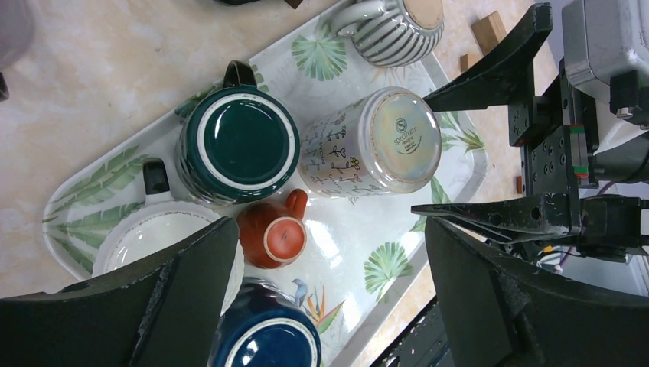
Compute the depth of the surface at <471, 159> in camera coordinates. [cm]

About 48.6cm

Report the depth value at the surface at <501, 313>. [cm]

About 8.3cm

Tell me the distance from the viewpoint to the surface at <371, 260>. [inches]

About 15.1in

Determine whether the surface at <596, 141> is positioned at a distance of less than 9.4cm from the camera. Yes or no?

No

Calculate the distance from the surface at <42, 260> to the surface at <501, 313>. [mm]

About 304mm

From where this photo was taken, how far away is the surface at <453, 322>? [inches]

About 4.5in

